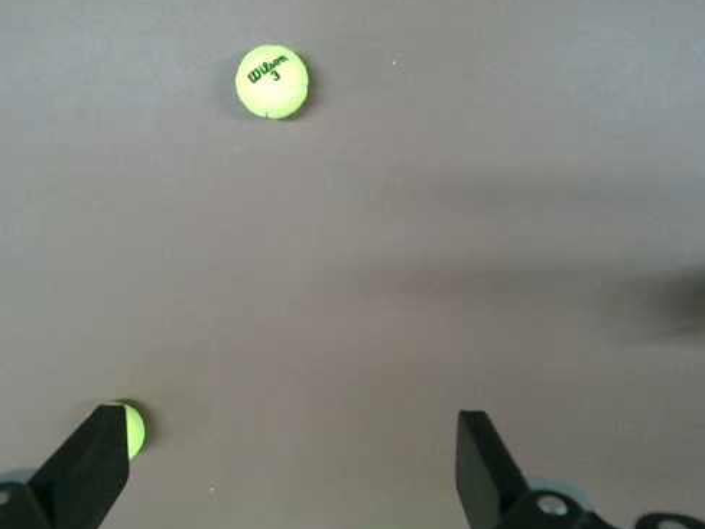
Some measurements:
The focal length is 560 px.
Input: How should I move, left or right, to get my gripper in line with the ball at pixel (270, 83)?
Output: Left.
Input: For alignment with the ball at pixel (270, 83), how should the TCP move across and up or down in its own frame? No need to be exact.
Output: Left: 4 cm, then up: 17 cm.
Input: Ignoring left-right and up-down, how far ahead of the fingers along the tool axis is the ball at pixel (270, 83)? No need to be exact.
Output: 36 cm.
